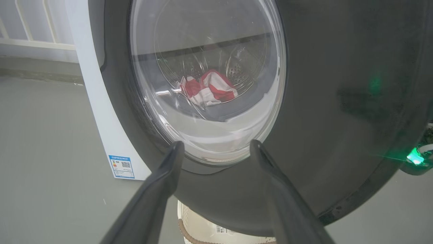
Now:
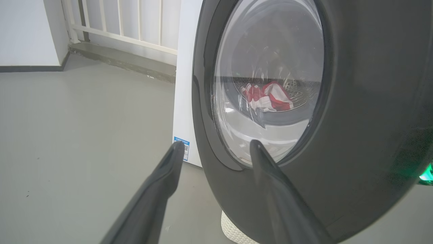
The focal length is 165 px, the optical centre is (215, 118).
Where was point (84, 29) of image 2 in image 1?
out of view
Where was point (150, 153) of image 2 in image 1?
[87, 180]
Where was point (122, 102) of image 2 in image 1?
[44, 123]
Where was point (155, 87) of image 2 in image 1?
[87, 96]
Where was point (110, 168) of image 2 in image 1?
[35, 212]
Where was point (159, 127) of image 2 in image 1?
[95, 144]
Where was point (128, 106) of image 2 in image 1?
[53, 126]
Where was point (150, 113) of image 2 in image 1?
[83, 129]
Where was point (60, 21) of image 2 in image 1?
out of view
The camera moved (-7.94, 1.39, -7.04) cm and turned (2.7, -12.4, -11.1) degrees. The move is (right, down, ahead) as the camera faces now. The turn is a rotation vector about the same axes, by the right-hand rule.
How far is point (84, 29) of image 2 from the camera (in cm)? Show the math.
Same point in image 1: out of view, so can't triangulate
Depth ≈ 120.6 cm
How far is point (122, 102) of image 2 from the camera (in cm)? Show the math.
Same point in image 1: (44, 123)
Lens distortion: too large to triangulate
Depth ≈ 102.4 cm
